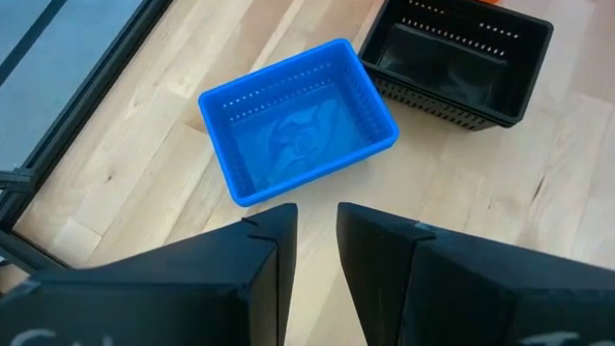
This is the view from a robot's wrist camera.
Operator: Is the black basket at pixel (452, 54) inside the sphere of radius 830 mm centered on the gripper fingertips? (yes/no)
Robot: Yes
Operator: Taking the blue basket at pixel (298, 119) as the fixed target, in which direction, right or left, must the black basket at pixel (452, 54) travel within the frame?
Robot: Left
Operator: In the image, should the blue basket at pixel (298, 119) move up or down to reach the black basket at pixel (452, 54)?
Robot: Up
